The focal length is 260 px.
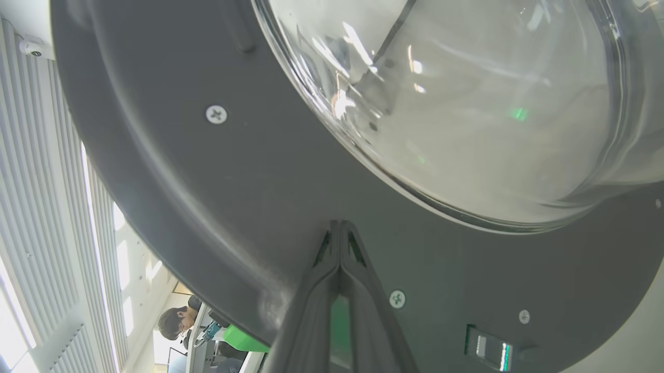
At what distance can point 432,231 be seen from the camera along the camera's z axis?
0.363ft

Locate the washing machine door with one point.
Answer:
(249, 197)
